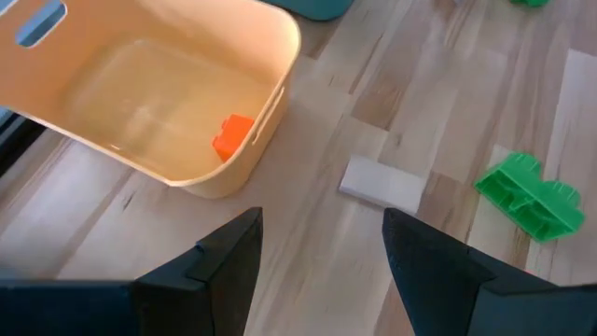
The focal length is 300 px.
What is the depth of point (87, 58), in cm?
26.9
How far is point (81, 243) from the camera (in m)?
0.228
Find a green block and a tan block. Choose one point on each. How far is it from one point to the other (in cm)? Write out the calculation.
Green block: at (529, 195), depth ≈ 21.5 cm
Tan block: at (381, 183), depth ≈ 23.3 cm
Gap in the image plane ≈ 10.2 cm
Depth gap = 23.3 - 21.5 = 1.8 cm
Distance = √(gap in the image plane² + depth gap²) = √(10.2² + 1.8²) = 10.4 cm
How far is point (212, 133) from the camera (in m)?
0.260
